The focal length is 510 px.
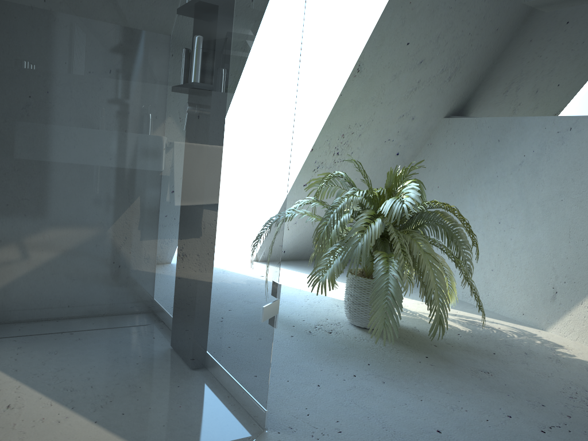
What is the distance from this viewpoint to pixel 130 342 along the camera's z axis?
3.07 ft

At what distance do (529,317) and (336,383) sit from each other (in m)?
1.62

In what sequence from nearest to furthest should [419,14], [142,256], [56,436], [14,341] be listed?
[14,341]
[56,436]
[142,256]
[419,14]

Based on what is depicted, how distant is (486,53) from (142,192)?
9.92 ft

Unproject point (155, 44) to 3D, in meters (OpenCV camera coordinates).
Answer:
(-0.24, -0.31, 0.89)

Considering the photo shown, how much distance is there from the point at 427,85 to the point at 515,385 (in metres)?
1.98

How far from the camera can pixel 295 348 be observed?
2281mm

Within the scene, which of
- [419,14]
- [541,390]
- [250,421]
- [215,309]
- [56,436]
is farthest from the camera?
[419,14]

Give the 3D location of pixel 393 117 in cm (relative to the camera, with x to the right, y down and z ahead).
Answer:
(67, -69, 343)

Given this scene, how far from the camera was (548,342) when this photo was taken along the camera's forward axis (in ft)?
8.95

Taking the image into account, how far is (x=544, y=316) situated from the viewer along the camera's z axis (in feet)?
9.65

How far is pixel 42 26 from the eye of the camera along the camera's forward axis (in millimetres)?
680

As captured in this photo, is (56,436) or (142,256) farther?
(142,256)

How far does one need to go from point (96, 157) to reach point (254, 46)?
550 mm

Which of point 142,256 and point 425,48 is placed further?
point 425,48

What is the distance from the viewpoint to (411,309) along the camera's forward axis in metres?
3.11

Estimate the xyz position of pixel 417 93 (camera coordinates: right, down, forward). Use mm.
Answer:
(813, -832, 3347)

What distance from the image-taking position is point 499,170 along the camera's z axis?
10.5 feet

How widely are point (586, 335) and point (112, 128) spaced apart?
9.13 ft

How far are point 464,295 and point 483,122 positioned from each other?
1157 mm

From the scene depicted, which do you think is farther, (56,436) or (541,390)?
(541,390)

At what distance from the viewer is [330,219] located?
2.34m

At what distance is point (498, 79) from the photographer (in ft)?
11.1
